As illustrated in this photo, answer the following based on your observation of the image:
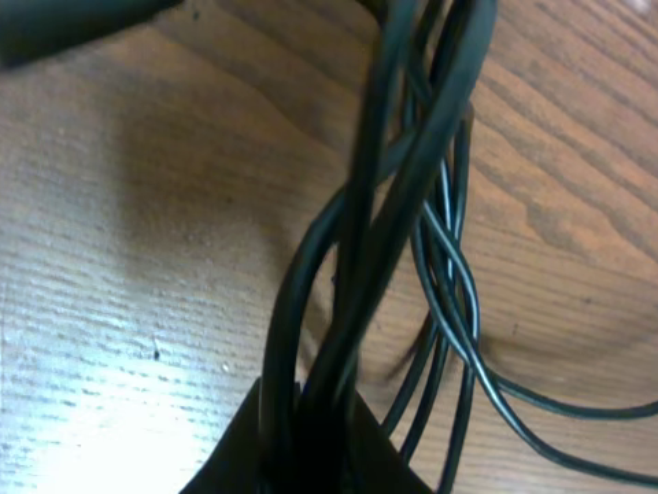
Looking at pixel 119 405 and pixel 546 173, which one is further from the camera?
pixel 546 173

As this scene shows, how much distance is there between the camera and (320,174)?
144 mm

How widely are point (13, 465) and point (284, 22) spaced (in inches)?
6.09

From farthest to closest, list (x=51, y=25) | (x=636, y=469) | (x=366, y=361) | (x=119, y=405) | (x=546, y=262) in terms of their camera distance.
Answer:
(x=636, y=469) → (x=546, y=262) → (x=366, y=361) → (x=119, y=405) → (x=51, y=25)

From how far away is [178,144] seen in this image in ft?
0.415

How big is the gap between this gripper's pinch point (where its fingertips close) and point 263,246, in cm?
5.9

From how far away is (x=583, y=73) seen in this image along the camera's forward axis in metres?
0.173

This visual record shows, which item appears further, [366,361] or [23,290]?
[366,361]

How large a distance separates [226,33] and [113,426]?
4.87 inches

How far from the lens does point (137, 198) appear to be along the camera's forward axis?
0.125 m

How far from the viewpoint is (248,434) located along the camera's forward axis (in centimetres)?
6.9

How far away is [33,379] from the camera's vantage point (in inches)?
4.88

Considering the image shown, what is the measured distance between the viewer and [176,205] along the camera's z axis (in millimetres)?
129

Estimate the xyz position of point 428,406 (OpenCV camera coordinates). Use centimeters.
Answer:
(3.8, 6.1, 17.3)

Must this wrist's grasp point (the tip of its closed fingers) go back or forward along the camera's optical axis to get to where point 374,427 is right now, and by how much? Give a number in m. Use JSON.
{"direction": "back", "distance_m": 0.022}

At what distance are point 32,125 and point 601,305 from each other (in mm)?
224

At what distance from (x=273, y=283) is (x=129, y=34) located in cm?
8.3

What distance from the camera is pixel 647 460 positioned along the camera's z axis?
235 millimetres

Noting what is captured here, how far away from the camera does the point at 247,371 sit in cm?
14.7

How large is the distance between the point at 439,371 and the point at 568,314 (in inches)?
2.61

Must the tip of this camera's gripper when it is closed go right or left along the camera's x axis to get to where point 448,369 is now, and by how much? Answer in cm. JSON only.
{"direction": "right", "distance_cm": 5.3}

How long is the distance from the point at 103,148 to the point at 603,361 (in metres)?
0.222

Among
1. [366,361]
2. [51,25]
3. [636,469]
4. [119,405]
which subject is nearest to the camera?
[51,25]

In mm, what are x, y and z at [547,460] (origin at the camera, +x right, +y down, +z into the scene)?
(100, 98, 208)

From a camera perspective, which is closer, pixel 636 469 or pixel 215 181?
pixel 215 181

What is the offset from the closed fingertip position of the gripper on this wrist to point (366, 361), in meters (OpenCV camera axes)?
(0.020, 0.008, 0.068)

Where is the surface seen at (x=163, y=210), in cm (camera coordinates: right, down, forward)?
(-4.9, -1.1, 12.9)
